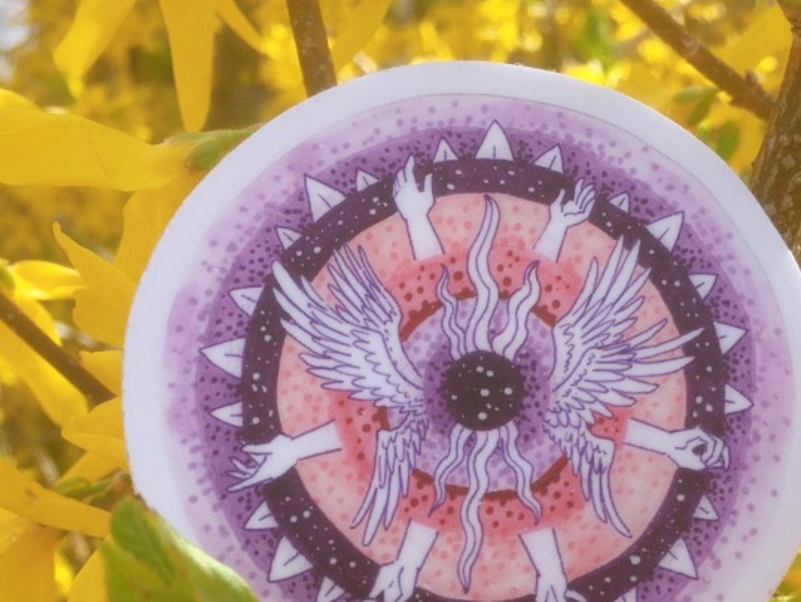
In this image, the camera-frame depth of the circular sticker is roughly 191 mm.
